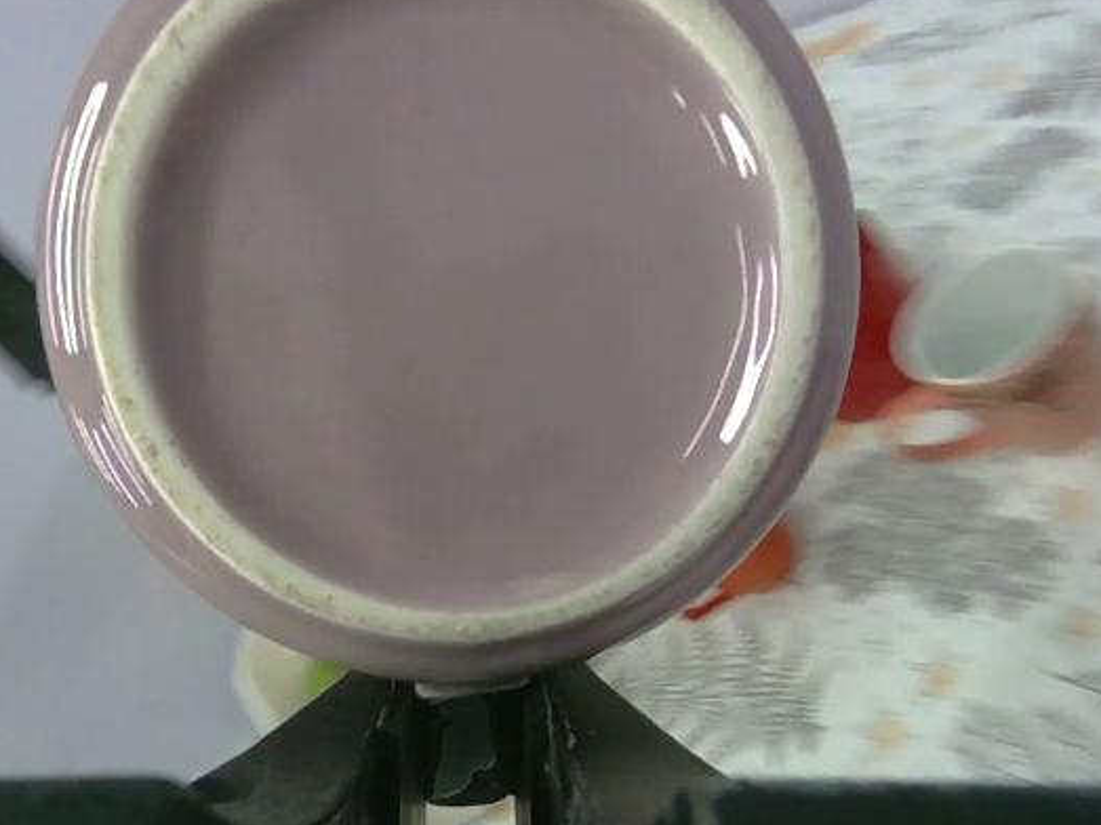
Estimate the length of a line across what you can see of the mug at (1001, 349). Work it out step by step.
True size: about 8.4 cm
Edge pixels: (996, 256), (1007, 447)
Size in pixels = sqrt((1007 - 996)^2 + (447 - 256)^2) = 191 px
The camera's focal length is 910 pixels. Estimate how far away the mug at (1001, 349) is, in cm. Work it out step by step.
Distance = focal length * true size / size in pixels = 910 * 8.4 / 191 = 40.0 cm
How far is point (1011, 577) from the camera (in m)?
0.409
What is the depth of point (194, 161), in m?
0.091
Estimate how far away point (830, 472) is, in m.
0.513
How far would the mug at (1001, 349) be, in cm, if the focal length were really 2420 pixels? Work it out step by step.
Distance = focal length * true size / size in pixels = 2420 * 8.4 / 191 = 106.4 cm
